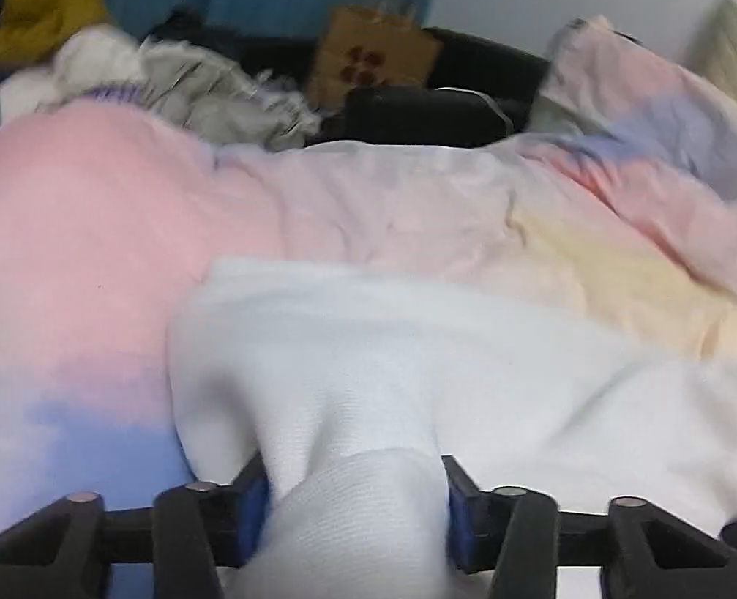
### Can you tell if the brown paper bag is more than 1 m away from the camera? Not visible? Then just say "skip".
Yes

